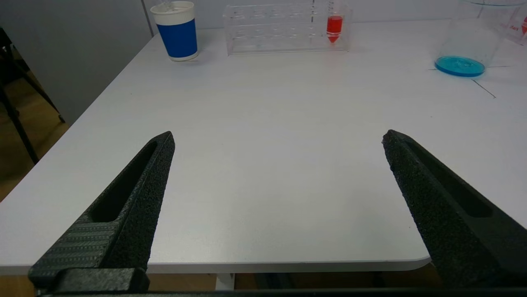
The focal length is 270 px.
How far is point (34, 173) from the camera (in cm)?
30.3
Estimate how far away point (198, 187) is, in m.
0.28
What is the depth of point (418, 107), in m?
0.36
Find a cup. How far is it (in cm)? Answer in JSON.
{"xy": [173, 12], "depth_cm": 46.1}
